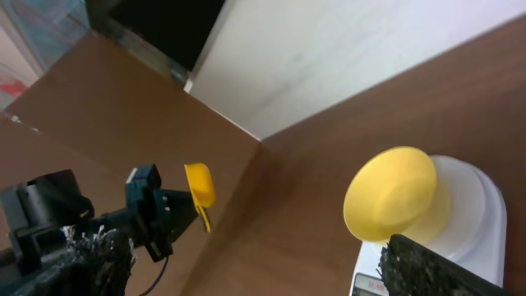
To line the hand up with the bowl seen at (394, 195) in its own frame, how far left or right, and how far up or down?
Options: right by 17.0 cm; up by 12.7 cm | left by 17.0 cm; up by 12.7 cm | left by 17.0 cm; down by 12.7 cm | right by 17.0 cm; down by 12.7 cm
right by 17.0 cm; down by 12.7 cm
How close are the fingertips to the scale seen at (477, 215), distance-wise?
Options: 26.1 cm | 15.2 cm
26.1 cm
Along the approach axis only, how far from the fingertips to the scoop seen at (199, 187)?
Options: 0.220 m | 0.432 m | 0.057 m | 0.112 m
0.220 m
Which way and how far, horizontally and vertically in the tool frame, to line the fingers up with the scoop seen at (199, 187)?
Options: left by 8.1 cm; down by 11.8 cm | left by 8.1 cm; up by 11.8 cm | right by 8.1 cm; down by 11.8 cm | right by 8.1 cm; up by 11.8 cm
left by 8.1 cm; down by 11.8 cm
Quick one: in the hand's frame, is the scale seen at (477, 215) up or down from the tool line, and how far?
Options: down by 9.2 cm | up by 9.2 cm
down by 9.2 cm
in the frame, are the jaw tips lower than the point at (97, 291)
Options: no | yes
no
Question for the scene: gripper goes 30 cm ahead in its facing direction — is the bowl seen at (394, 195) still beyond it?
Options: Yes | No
No
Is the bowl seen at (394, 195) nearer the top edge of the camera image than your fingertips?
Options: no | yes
yes
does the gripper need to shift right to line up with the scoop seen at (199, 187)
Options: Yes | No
No
